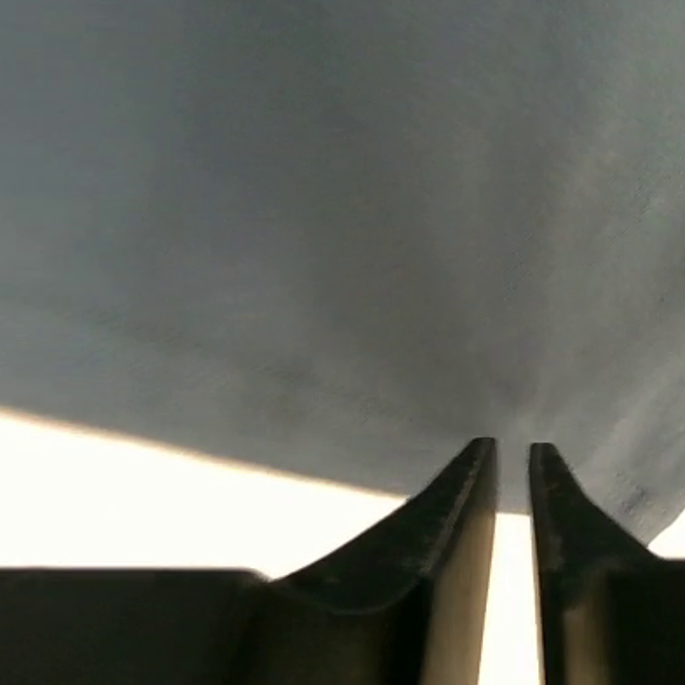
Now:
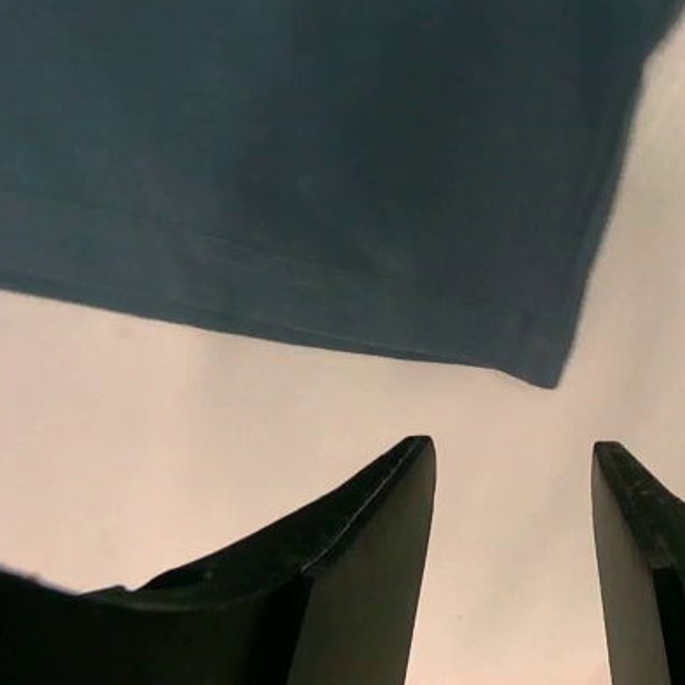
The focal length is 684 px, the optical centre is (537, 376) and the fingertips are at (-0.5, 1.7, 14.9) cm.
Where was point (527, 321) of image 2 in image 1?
[642, 496]
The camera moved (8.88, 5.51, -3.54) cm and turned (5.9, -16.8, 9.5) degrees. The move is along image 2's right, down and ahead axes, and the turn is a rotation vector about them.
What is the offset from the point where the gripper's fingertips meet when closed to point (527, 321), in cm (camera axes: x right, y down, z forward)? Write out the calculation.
In image 1: (642, 496)
Lens distortion: small
With the camera's turn undone = (642, 496) rotated by (-5.9, 16.8, -9.5) degrees = (896, 547)
Parallax in x = 896 - 527 = 369 px
Pixels from centre = 896 - 537 = 359 px
Depth = (focal length * move right - pixels from centre * move ahead) / parallax = (684 * 8.88 - 359 * (-3.54)) / 369 = (6073.92 - (-1270.86)) / 369 = 7344.78 / 369 = 19.9 cm
Right of the camera = (x - centre x) * depth / focal length = (527 - 537) * 19.9 / 684 = -0.3 cm
Down from the camera = (y - centre y) * depth / focal length = (321 - 376) * 19.9 / 684 = -1.6 cm
From the fingertips = (right, down, depth) - fingertips = (-0.3, -1.6, 19.9) - (-0.5, 1.7, 14.9) = (0.2, -3.3, 5.0) cm
Between the fingers? no
